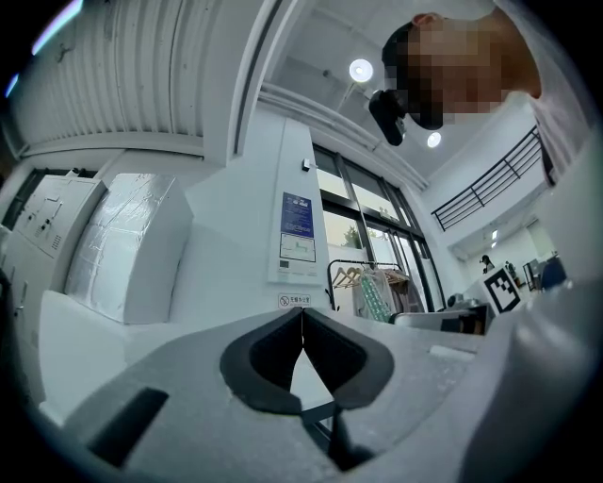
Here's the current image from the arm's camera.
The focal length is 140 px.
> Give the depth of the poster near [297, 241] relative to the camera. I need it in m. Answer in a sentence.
It's about 1.16 m away.
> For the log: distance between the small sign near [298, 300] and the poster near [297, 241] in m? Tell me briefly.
Roughly 0.47 m in a straight line.
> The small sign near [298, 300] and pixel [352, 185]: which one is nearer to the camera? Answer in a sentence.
The small sign near [298, 300] is closer.
